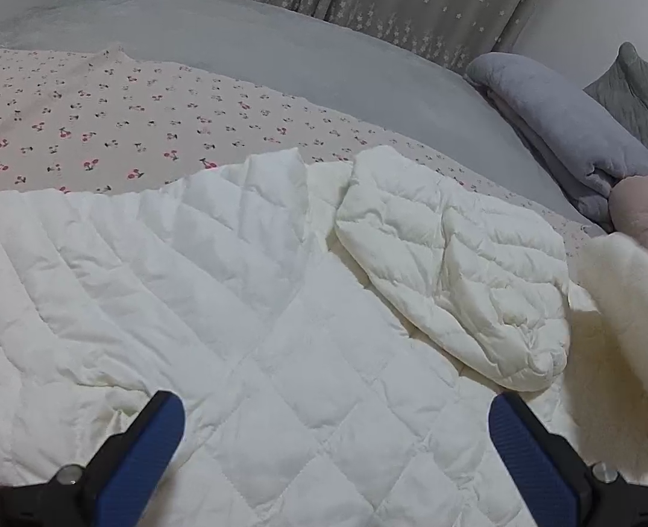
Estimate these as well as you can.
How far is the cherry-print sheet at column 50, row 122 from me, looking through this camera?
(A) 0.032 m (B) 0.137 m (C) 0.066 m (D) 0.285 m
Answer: D
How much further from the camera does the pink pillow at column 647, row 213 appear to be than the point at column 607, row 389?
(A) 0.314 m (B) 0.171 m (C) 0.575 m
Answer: A
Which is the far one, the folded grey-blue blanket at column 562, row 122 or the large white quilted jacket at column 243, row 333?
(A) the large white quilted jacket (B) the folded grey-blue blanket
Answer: B
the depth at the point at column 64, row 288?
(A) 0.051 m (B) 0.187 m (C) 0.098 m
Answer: B
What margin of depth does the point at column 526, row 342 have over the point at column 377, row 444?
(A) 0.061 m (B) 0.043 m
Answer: A
